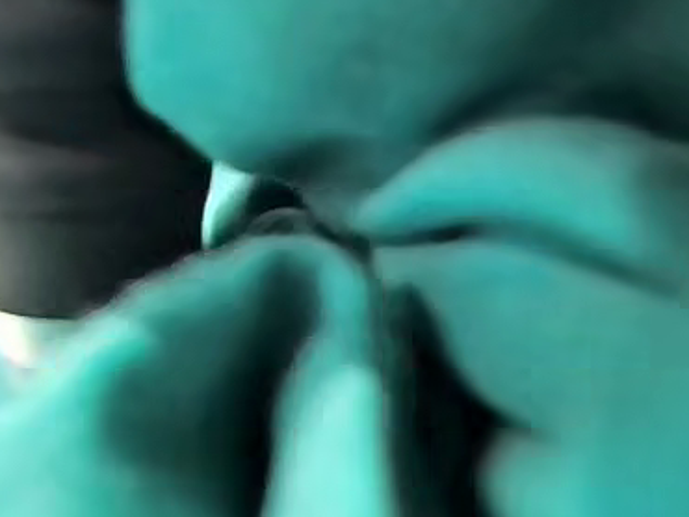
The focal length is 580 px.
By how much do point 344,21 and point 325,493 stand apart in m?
0.039

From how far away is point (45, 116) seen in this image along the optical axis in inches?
2.87

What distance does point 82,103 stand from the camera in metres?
0.070

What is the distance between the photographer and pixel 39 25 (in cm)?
6.2

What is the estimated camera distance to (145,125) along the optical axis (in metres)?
0.075

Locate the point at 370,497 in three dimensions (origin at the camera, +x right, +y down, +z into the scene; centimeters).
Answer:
(0.2, 1.4, 3.4)

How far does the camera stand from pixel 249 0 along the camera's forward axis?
2.20 inches

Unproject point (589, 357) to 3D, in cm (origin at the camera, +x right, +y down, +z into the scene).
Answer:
(2.0, 0.8, 4.6)

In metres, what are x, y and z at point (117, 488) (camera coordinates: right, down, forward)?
(-0.016, 0.016, 0.043)

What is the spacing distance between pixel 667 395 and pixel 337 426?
0.120 ft

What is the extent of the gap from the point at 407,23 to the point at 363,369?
0.100ft

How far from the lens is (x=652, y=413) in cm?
5.3

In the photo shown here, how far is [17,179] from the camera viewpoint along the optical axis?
0.269 ft

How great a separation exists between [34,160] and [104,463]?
0.051 meters

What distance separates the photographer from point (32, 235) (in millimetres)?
87

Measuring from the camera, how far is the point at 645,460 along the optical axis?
0.042 meters
